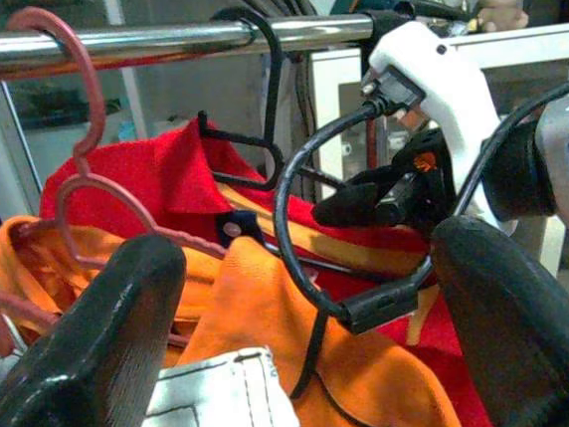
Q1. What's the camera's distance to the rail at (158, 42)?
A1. 19.2cm

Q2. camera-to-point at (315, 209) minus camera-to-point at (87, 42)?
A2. 10.5cm

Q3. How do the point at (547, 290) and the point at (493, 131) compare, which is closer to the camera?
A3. the point at (547, 290)

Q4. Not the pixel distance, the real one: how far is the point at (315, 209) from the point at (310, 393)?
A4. 12.4cm

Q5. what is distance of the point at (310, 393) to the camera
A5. 18.8cm

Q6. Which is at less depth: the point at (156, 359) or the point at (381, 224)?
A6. the point at (156, 359)

